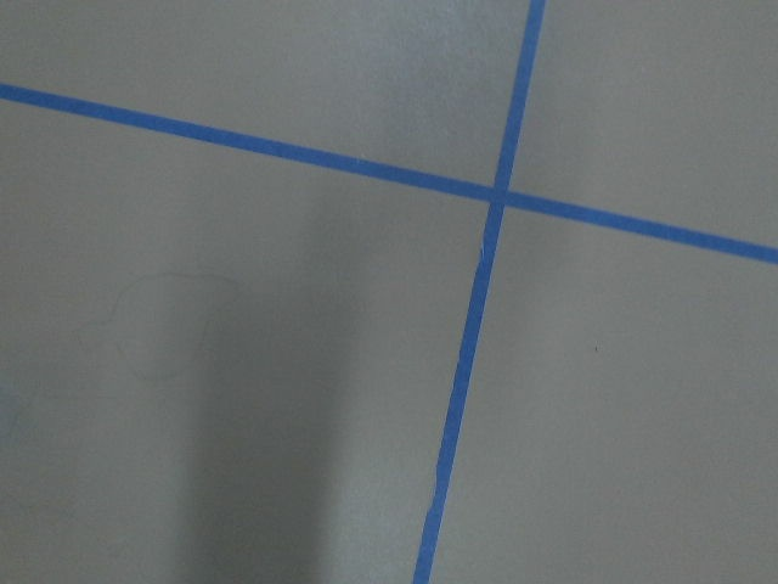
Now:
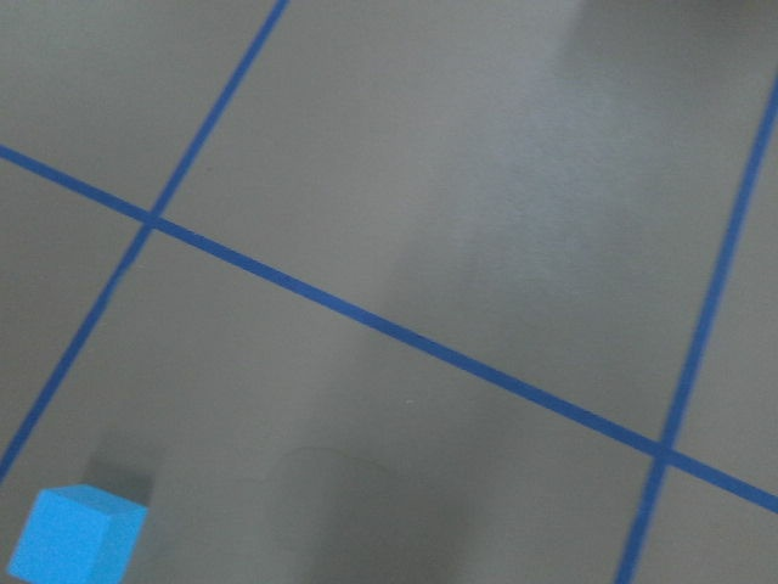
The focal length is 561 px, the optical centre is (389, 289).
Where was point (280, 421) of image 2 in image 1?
[115, 253]
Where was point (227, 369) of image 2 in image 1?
[45, 213]
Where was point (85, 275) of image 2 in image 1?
out of view
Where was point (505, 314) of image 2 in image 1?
[323, 93]
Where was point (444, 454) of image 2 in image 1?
[289, 246]
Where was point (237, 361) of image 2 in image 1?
[53, 204]
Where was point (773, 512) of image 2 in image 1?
[605, 228]
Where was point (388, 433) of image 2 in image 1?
[229, 239]
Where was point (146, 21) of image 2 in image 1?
out of view
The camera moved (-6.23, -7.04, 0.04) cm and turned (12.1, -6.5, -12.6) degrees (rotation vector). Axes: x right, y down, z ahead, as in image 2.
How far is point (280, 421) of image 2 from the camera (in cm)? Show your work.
Match in image 1: (115, 253)
Lens distortion: small
With the camera's turn undone = (115, 253) rotated by (-12.1, 6.5, 12.6) degrees = (191, 320)
Shift in y = 320 - 421 = -101 px
Pixels from centre = 320 - 289 = 31 px
Depth = (focal length * move down - pixels from centre * move ahead) / shift = (561 * (-7.04) - 31 * 0.04) / (-101) = (-3949.44 - 1.24) / (-101) = -3950.68 / (-101) = 39.1 cm
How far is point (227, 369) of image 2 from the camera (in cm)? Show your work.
Match in image 1: (45, 213)
Lens distortion: small
With the camera's turn undone = (45, 213) rotated by (-12.1, 6.5, 12.6) degrees = (142, 271)
Shift in y = 271 - 369 = -98 px
Pixels from centre = 271 - 289 = -18 px
Depth = (focal length * move down - pixels from centre * move ahead) / shift = (561 * (-7.04) - (-18) * 0.04) / (-98) = (-3949.44 - (-0.72)) / (-98) = -3948.72 / (-98) = 40.3 cm
